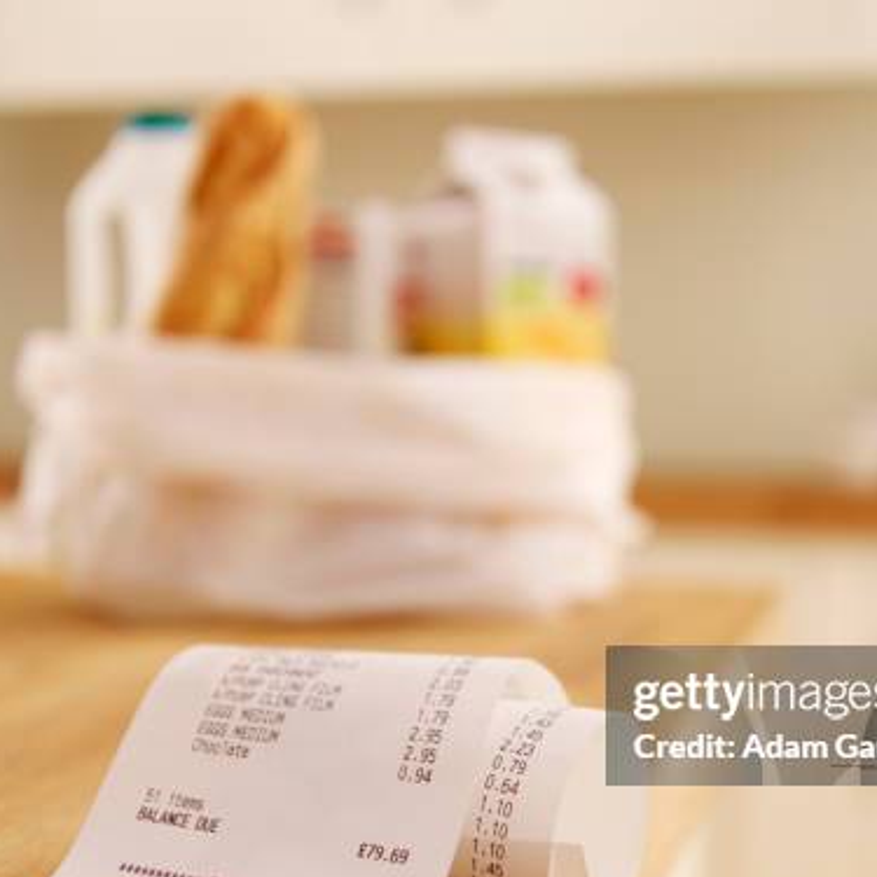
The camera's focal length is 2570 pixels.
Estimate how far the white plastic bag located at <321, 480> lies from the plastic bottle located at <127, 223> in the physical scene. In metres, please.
0.21 m or so.
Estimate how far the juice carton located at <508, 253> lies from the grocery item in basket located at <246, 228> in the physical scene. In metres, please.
0.16 m or so.
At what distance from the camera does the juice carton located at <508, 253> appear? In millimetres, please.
Looks like 1493 mm.
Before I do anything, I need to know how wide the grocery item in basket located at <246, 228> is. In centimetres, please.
7 cm
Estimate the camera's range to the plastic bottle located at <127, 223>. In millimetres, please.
1501 mm, roughly.
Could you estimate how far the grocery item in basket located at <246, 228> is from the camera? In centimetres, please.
The grocery item in basket located at <246, 228> sits about 142 cm away.
